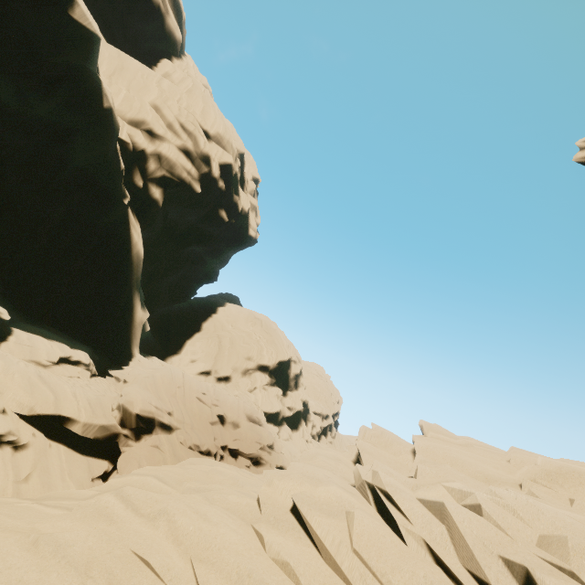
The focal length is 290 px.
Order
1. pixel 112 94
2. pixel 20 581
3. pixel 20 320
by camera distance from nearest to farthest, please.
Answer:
pixel 20 581, pixel 20 320, pixel 112 94

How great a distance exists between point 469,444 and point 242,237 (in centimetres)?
3959

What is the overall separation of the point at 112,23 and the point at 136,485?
4125 cm

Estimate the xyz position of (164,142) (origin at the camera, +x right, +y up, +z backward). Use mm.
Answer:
(-10743, 12578, -24469)

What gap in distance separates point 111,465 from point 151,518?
37.3ft

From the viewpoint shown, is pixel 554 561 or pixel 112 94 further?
pixel 112 94

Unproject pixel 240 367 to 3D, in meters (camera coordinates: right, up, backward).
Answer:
(-5.24, -7.66, -29.70)

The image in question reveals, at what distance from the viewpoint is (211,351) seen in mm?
28656

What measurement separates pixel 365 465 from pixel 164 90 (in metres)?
32.8

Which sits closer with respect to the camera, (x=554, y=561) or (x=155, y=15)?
(x=554, y=561)

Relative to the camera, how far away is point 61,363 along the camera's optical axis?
46.6 feet

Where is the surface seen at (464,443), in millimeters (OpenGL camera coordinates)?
(4455, -3911, -7562)

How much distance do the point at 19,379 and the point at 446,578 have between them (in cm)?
1391

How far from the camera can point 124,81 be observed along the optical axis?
24.0 metres

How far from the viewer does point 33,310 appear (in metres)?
16.1

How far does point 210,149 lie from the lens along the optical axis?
31.2 meters

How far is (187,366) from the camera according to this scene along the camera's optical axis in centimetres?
2812

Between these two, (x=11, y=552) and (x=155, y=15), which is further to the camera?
(x=155, y=15)

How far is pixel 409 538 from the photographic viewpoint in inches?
146

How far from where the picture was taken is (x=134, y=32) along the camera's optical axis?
3225 cm

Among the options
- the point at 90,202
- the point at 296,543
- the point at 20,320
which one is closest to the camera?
the point at 296,543

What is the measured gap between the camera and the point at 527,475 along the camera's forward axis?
5.59m

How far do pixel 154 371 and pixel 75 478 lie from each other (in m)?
7.76
